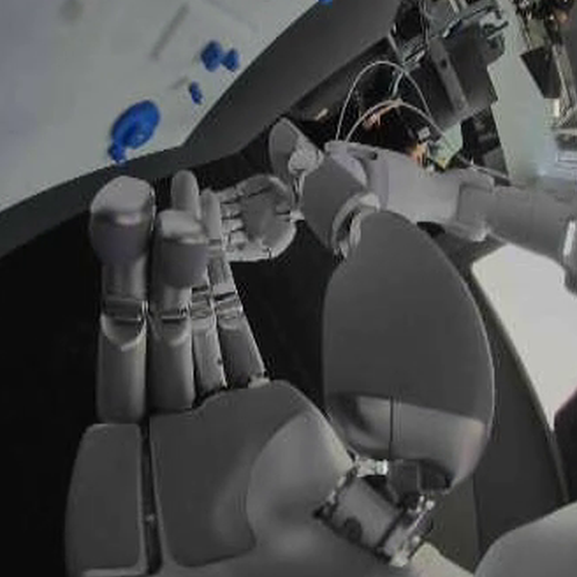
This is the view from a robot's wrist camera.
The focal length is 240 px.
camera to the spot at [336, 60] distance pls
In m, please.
About 0.47 m
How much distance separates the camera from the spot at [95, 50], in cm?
About 9 cm
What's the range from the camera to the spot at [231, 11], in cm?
About 15 cm
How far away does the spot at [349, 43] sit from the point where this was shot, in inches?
About 16 in
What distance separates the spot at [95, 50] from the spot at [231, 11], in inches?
About 5 in
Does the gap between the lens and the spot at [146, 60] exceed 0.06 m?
Yes
